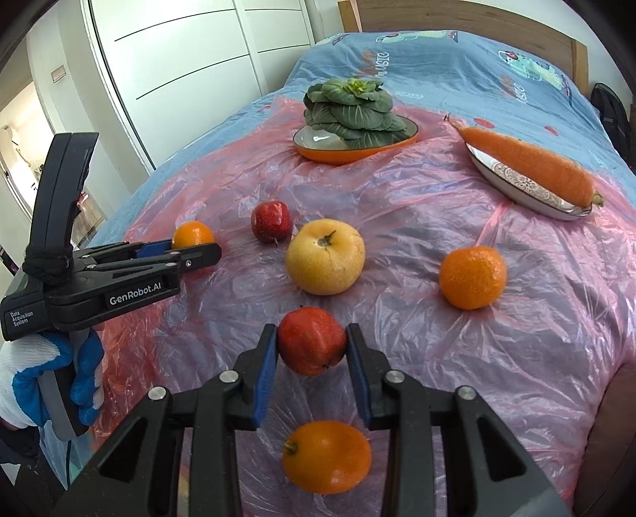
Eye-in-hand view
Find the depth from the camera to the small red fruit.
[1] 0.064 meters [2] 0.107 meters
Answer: 2
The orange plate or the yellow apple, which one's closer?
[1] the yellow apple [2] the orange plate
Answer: 1
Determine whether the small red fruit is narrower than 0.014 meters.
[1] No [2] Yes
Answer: 1
